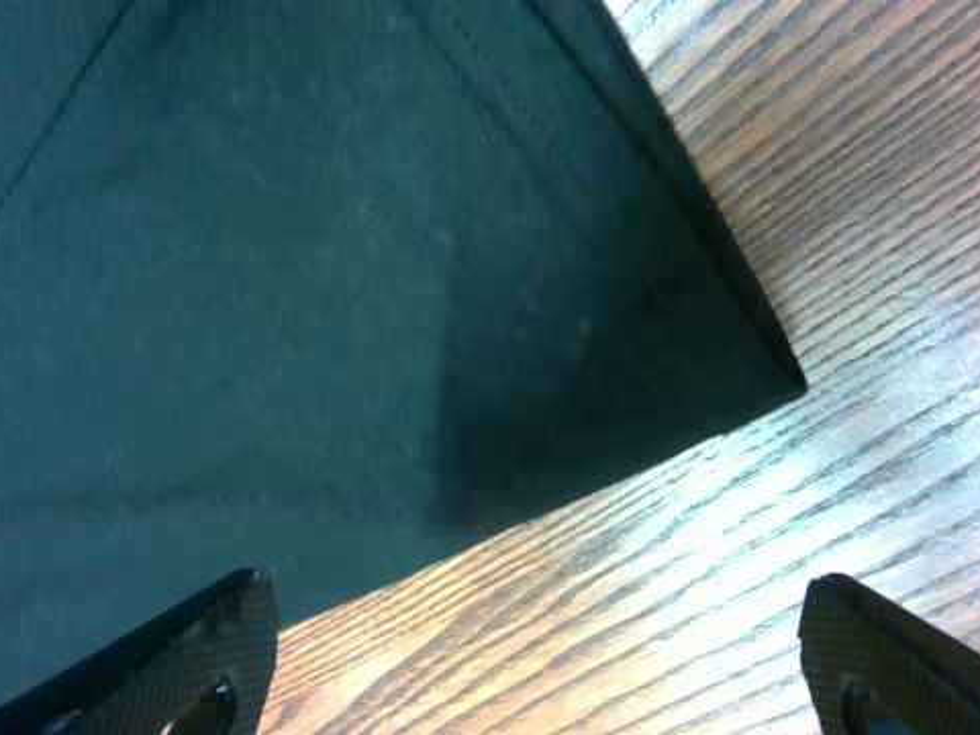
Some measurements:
Q: How far is it from the fingertips to the grey garment at (346, 307)?
A: ~8.6 centimetres.
